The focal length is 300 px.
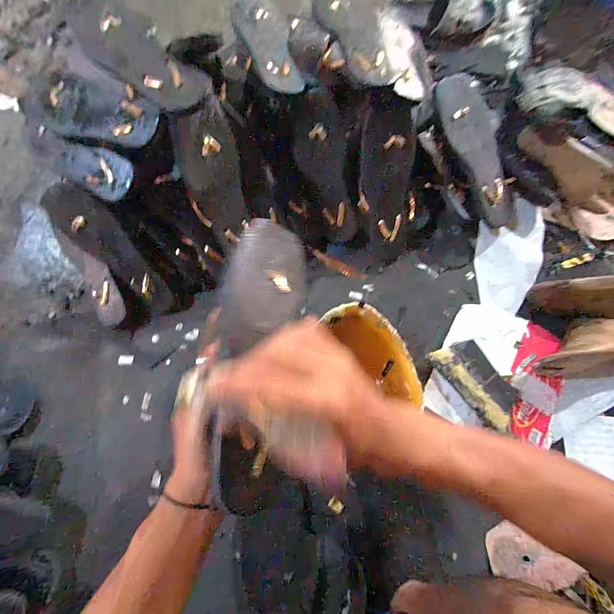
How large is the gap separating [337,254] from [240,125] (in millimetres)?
258

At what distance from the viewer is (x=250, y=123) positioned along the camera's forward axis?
1.462 ft

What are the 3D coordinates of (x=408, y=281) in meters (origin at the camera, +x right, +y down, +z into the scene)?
(0.189, -0.047, 0.555)

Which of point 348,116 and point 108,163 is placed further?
point 348,116

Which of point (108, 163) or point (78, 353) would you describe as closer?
point (108, 163)

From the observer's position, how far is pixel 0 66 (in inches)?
25.85

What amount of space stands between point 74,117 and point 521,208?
2.565ft

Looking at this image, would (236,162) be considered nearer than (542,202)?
Yes

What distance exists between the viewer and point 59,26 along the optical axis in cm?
67.1

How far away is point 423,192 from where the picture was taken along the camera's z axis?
54.5 cm

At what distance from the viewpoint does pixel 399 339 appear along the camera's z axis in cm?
43.5

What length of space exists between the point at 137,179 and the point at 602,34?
3.705 feet

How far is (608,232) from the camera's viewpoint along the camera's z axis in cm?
60.3

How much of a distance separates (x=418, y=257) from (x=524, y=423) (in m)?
0.325

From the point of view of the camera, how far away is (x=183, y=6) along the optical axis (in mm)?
677

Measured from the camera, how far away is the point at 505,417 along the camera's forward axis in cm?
46.6

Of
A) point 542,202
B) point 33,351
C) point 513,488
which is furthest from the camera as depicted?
point 542,202

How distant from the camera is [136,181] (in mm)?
430

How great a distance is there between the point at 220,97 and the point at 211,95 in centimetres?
1.3

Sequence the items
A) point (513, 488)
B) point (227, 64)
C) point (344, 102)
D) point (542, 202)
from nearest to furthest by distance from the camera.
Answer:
point (513, 488) → point (227, 64) → point (344, 102) → point (542, 202)

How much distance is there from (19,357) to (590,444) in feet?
3.162

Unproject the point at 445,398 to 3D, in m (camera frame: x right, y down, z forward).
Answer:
(0.225, 0.150, 0.484)

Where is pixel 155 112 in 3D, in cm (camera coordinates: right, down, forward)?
(-19.8, -25.4, 38.6)
